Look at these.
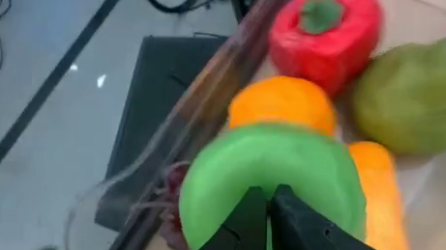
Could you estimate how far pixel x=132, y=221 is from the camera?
24.5 cm.
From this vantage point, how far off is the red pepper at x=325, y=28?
19.6 cm.
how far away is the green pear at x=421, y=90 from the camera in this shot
17.9 cm.
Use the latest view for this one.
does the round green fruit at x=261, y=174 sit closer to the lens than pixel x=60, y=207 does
Yes.
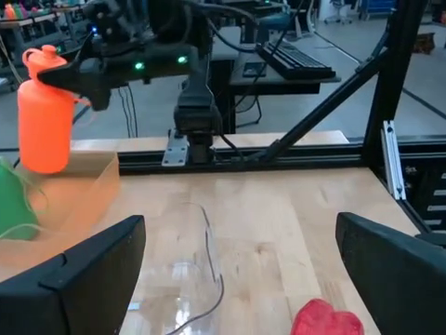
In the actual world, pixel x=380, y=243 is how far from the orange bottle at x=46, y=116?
43.8 cm.
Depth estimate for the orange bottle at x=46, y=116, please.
40.3 cm.
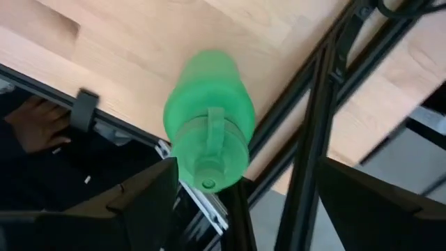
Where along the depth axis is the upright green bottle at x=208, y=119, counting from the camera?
12.4 cm.
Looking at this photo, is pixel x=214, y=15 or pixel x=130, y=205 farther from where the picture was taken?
Pixel x=214, y=15.
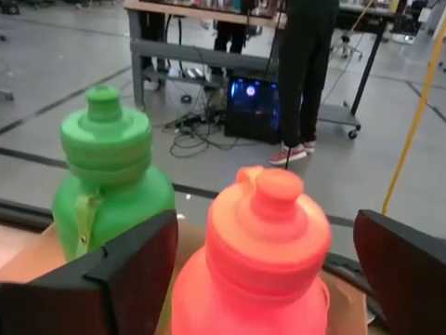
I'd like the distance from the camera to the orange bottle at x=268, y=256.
11.4 cm.
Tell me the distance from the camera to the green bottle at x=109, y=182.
17.1 cm.
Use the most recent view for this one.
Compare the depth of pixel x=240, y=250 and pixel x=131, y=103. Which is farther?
Pixel x=131, y=103.
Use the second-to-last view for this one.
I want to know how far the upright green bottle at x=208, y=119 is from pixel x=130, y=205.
6.9 cm.
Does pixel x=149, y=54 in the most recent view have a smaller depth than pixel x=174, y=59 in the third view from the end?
No.
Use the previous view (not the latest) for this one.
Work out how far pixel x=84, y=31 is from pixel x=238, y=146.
24.6 cm.
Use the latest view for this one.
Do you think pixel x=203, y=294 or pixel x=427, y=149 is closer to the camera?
Pixel x=203, y=294.
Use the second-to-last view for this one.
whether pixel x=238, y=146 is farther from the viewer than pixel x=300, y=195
No.
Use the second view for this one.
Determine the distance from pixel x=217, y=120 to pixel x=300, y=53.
64.1 cm.
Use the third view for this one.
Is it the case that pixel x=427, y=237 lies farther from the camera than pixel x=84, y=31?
No.
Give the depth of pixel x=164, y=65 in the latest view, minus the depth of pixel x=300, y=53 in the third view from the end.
160.4 cm.
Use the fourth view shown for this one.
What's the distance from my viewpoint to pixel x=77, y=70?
316.3 cm.
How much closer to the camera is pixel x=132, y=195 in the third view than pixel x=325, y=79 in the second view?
87.5 cm.
